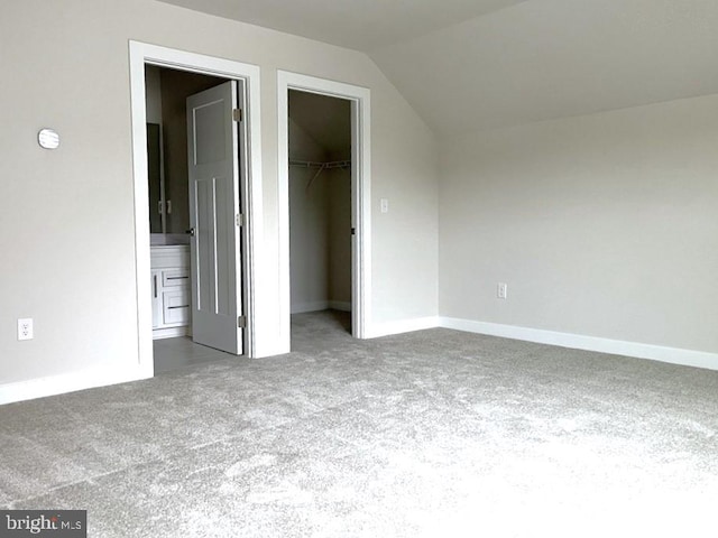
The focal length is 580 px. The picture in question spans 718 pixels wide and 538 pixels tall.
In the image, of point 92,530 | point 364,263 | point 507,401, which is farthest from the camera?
point 364,263

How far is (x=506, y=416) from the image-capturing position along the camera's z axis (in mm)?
2871

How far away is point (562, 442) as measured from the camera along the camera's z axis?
252 cm

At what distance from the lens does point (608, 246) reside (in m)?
4.36

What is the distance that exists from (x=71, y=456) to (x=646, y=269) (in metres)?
3.76

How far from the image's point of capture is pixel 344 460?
7.65ft

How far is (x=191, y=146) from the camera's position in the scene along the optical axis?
474 centimetres

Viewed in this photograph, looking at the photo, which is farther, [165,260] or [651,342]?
[165,260]

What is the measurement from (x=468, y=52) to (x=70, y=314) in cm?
328

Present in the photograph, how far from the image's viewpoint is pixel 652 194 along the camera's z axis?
13.5 feet

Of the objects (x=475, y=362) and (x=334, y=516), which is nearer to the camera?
(x=334, y=516)

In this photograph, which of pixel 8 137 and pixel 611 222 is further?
pixel 611 222

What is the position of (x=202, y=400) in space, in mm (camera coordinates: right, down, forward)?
(-856, 721, 3188)

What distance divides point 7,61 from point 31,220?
0.85 meters

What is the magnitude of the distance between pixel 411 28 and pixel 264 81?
1.13 metres

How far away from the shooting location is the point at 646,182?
4125 millimetres

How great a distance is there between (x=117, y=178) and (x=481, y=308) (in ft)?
10.6

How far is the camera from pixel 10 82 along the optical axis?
3.13 metres

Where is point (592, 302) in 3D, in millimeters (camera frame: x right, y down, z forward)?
(1792, 254, 4465)

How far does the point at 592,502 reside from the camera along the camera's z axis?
1962mm

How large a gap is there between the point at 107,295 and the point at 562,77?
343cm

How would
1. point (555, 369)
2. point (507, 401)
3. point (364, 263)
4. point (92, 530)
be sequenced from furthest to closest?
point (364, 263) > point (555, 369) > point (507, 401) > point (92, 530)

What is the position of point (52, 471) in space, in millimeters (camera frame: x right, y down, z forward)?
(-1184, 781, 2248)
